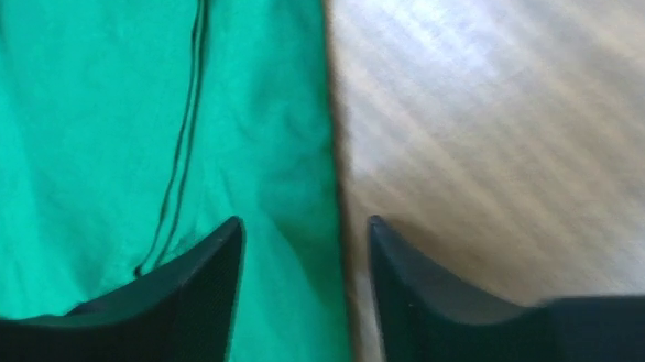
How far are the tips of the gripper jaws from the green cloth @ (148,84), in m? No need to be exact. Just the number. 0.09
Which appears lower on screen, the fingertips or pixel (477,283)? pixel (477,283)
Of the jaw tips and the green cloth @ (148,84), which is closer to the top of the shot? the green cloth @ (148,84)
